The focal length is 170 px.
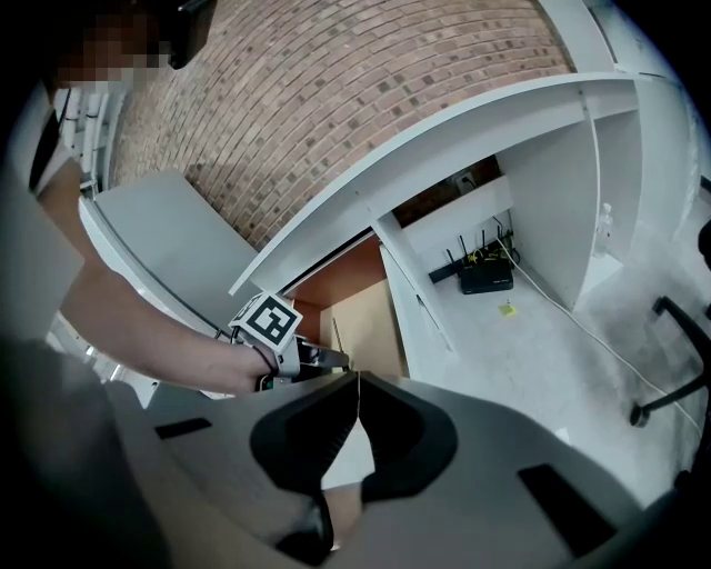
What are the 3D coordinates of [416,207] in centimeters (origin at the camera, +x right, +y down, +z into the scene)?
(28.6, -38.3, 74.5)

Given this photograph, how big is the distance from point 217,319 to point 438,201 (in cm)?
111.0

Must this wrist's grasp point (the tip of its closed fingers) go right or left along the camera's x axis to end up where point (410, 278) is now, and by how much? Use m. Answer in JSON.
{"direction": "right", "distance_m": 0.117}

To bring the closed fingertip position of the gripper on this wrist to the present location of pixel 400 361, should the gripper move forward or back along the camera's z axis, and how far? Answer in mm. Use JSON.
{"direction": "forward", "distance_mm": 188}

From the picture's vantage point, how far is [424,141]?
0.18m

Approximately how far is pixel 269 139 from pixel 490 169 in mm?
1035

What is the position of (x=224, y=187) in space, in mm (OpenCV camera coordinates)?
(-727, -547, 705)

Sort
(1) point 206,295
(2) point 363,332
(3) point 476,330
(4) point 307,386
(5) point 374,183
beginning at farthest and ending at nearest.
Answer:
(3) point 476,330
(1) point 206,295
(2) point 363,332
(5) point 374,183
(4) point 307,386

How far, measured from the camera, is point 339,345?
408mm

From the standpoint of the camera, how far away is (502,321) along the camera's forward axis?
0.57 metres

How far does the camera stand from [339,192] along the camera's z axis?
0.775 ft

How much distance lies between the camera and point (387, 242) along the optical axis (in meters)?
0.29

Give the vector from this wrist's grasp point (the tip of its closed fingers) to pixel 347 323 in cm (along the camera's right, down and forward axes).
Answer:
(-1.8, 4.4, 32.0)

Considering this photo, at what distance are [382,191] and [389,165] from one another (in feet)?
0.14

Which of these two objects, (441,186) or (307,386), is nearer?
(307,386)

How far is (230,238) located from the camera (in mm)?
768

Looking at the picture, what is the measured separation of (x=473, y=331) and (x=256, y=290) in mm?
1055

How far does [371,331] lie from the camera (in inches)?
14.59

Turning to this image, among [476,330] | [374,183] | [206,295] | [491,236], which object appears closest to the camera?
[374,183]

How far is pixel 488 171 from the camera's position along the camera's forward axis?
57.7cm

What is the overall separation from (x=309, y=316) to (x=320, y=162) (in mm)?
671

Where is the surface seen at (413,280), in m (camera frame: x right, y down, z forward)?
(0.119, -0.012, 0.341)

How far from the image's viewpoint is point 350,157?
63.2 cm

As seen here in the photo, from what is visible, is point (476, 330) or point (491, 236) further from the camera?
point (491, 236)

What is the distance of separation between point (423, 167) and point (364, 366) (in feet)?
1.25

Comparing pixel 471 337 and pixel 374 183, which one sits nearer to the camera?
pixel 374 183

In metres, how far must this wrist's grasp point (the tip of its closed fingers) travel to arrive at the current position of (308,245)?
0.25
